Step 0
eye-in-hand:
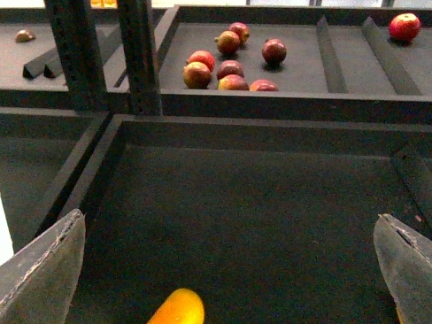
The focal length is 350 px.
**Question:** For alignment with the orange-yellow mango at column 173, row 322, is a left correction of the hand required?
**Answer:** yes

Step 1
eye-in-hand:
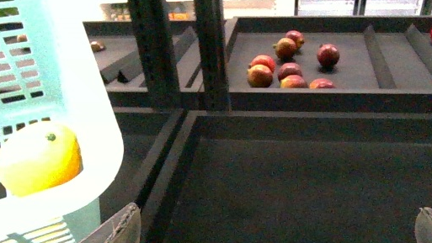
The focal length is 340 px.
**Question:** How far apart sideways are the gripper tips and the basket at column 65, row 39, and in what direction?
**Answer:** 0.153 m to the left

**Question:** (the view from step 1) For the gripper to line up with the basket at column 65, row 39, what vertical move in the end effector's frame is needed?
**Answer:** 0.010 m up

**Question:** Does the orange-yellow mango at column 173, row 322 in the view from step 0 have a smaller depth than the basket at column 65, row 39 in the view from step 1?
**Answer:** no

